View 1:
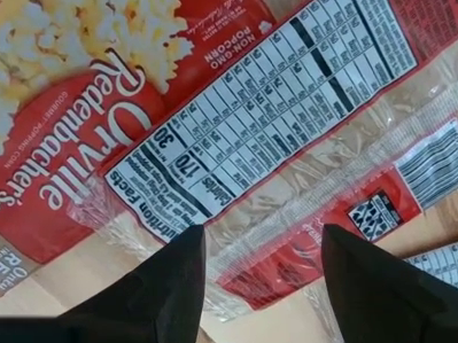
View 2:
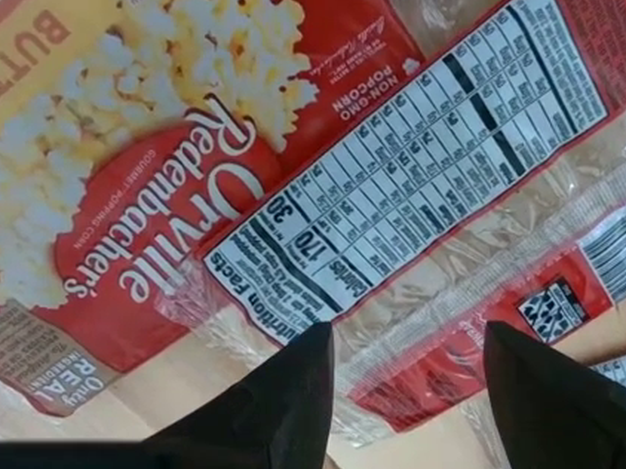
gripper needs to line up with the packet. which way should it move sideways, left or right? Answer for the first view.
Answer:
right
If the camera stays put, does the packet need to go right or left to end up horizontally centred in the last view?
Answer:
left
